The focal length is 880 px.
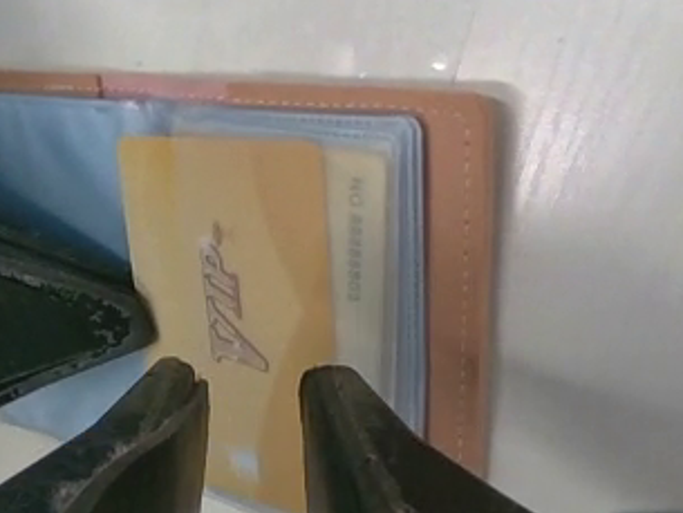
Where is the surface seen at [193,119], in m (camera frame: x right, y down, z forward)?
(-0.033, -0.030, 0.194)

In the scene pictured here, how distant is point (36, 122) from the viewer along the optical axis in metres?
0.220

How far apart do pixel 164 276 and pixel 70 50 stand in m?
0.062

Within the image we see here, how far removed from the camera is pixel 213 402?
0.208 meters

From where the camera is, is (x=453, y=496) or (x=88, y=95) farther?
(x=88, y=95)

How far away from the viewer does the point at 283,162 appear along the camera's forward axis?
184mm

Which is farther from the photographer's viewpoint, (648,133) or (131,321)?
(131,321)

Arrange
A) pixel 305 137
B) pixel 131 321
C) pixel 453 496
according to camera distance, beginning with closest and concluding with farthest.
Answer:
pixel 453 496
pixel 305 137
pixel 131 321

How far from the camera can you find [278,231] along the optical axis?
0.188m

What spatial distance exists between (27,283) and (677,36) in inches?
5.54

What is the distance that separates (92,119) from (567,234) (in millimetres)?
115

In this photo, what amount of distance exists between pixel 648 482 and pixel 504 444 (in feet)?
0.089

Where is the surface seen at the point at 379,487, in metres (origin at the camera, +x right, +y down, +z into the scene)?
(0.004, 0.023, 0.087)

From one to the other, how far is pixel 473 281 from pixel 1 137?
0.135 meters

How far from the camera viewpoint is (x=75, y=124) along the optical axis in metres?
0.213

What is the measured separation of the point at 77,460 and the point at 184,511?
0.92 inches

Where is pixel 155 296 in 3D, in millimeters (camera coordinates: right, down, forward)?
(-44, 10, 206)

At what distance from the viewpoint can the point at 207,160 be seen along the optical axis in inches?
7.55

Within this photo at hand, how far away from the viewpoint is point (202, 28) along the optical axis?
19.1 cm

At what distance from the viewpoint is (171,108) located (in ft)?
0.646

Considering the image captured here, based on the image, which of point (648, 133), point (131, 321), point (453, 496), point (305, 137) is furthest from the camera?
point (131, 321)

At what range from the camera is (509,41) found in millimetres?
158
